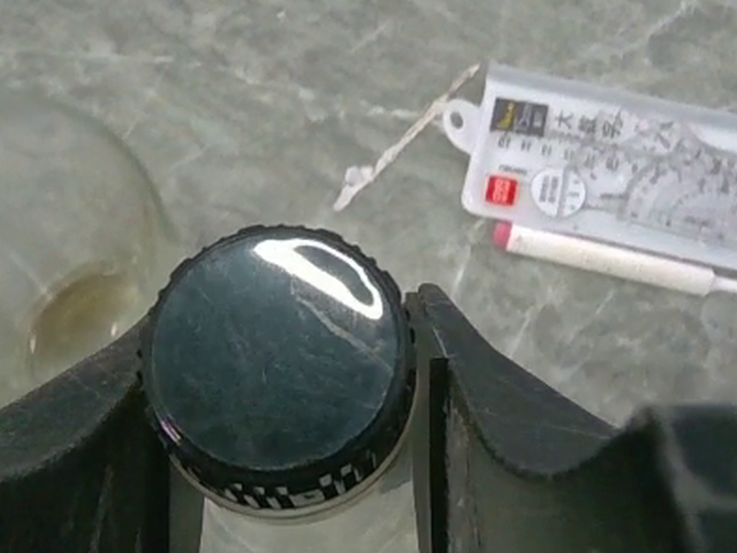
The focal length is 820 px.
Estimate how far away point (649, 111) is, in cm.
38.5
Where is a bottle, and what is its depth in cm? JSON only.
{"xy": [278, 340], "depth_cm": 8.2}
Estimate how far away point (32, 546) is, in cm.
5.8
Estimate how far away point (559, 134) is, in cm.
37.8
